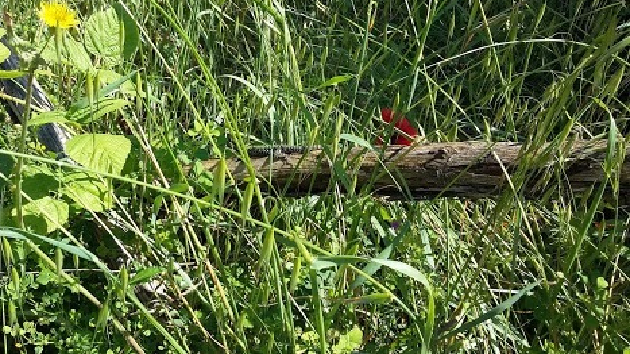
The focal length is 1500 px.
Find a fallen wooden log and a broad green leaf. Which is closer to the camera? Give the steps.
Fallen wooden log: at (437, 169), depth ~ 217.7 cm
Broad green leaf: at (99, 152), depth ~ 197.3 cm
Comparison: 197.3 < 217.7
Closer: broad green leaf
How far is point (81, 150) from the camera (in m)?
1.955
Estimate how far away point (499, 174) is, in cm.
215.2
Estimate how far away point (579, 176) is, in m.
2.146
